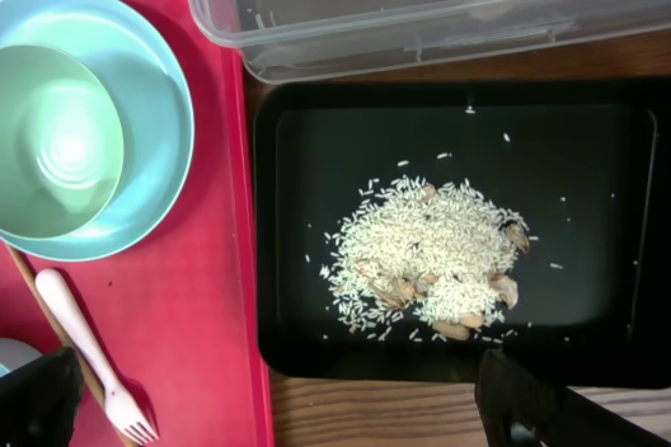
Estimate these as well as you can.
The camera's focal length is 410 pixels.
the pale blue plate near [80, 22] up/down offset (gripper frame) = up: 77 millimetres
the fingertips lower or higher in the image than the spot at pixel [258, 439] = higher
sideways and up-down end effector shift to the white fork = left: 121 millimetres; down: 195 millimetres
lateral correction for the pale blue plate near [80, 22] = left
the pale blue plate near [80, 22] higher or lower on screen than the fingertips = higher
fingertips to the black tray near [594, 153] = 284 millimetres
